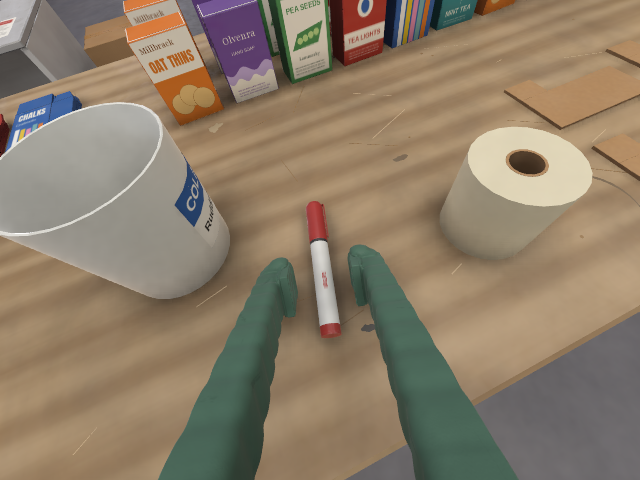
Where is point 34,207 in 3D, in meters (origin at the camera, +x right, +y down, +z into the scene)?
(-0.213, -0.024, 0.202)

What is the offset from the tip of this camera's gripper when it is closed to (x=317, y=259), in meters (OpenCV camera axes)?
(-0.004, -0.013, 0.015)

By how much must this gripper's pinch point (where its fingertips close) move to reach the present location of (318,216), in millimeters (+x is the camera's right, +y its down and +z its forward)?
(-4, -54, 39)

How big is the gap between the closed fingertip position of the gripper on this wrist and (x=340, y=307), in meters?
0.034

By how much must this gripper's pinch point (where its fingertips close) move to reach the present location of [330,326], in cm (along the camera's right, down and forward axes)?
(0.6, 3.8, -1.6)

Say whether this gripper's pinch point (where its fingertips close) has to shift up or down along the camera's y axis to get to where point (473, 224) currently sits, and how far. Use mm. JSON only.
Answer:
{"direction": "up", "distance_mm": 43}

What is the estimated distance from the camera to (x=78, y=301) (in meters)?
0.271

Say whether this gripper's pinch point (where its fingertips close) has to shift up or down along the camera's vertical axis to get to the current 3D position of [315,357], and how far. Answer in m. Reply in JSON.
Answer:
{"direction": "down", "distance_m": 0.065}

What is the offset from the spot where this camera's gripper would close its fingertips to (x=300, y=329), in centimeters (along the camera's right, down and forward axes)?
(-1.9, 4.7, 0.2)

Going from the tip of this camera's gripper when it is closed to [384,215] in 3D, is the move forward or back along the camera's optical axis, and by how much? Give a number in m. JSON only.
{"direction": "forward", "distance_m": 0.051}

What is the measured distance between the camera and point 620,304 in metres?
0.216

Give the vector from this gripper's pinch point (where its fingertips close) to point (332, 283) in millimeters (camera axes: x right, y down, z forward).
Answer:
(9, 8, 6)

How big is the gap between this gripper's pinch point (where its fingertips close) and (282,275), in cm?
4.4

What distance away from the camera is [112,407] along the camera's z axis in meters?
0.219

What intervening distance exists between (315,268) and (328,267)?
12 mm

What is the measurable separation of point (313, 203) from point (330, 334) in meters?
0.131

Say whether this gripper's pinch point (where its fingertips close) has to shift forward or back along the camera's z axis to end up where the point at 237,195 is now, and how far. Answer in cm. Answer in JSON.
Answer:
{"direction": "forward", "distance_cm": 8.8}

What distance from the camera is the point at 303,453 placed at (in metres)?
0.190

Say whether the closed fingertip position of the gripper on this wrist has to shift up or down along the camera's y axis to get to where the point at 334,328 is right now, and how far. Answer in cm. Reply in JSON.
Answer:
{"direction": "down", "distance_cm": 4.0}
